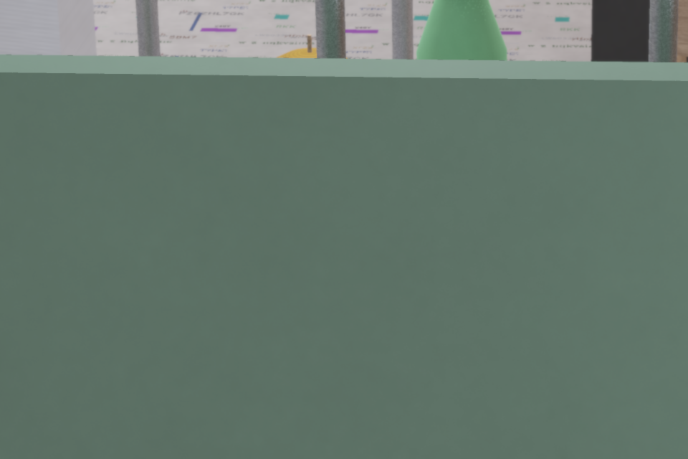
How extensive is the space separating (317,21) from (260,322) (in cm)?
23.2

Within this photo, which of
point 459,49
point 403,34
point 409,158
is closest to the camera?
point 409,158

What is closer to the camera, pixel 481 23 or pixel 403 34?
pixel 481 23

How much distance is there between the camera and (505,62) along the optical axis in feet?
2.853

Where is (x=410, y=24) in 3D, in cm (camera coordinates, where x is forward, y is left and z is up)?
(153.0, -4.1, 12.6)

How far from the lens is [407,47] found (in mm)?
1534

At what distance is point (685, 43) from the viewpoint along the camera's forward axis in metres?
3.261

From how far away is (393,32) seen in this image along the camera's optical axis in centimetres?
153.3

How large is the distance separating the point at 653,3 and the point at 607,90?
0.297m

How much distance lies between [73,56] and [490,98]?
0.151m

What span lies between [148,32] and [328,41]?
1.326 feet

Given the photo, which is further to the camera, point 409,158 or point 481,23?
point 481,23

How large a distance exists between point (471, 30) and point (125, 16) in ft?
12.306

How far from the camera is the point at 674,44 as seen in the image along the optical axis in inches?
45.05

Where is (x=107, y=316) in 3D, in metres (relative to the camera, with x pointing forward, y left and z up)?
(0.904, 0.086, -0.032)

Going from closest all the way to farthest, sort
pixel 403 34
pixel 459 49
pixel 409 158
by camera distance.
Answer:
pixel 409 158 → pixel 459 49 → pixel 403 34

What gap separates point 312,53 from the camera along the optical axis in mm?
1411

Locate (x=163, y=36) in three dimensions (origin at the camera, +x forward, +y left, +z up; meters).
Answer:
(4.838, 0.352, 0.376)

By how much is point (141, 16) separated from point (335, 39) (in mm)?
404

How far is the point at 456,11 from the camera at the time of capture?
1259 millimetres

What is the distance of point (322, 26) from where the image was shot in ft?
3.580

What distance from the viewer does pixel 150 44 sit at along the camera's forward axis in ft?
4.867
